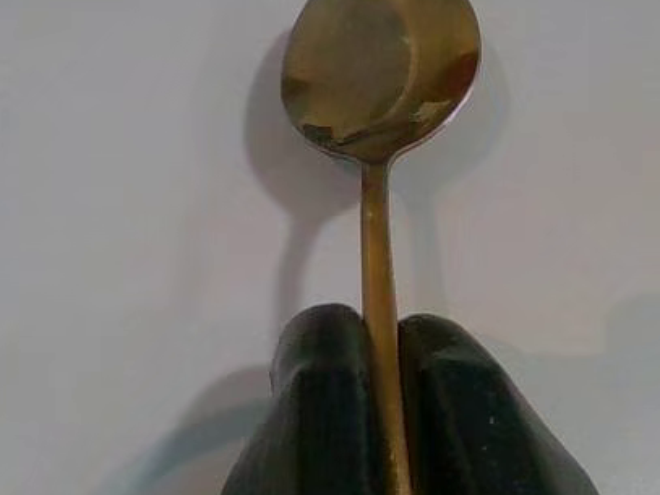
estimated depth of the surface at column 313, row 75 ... 13 cm
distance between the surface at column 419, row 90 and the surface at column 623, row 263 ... 5 cm
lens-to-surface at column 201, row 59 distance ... 15 cm
